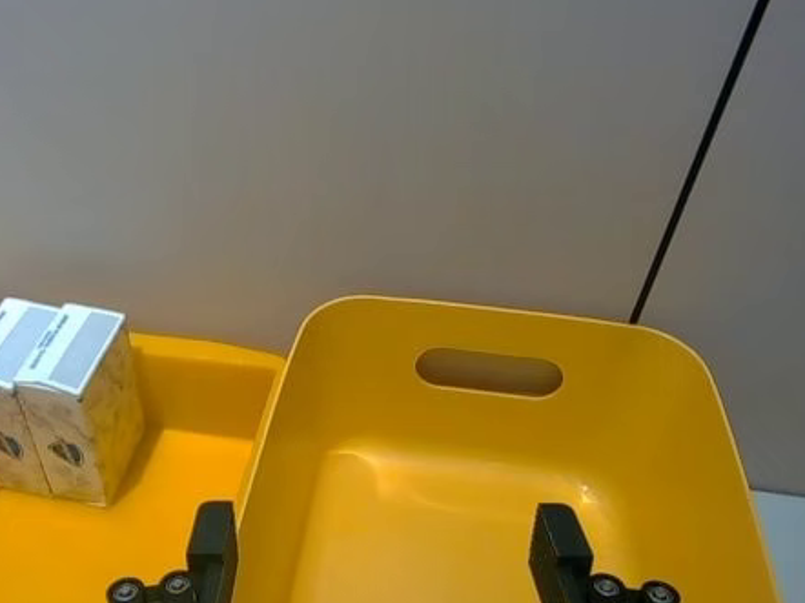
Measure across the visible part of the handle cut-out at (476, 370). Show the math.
True size ≈ 8.2 cm
Edges: (415, 364), (562, 380)
Size in pixels = √((562 - 415)² + (380 - 364)²) = 148 px
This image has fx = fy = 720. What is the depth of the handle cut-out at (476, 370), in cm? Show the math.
Distance = focal length × true size / size in pixels = 720 × 8.2 / 148 = 39.9 cm
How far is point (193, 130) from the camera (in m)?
0.330
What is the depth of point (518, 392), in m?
0.412
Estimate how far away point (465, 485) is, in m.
0.434
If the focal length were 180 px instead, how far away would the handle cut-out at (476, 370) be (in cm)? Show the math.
Distance = focal length × true size / size in pixels = 180 × 8.2 / 148 = 10.0 cm
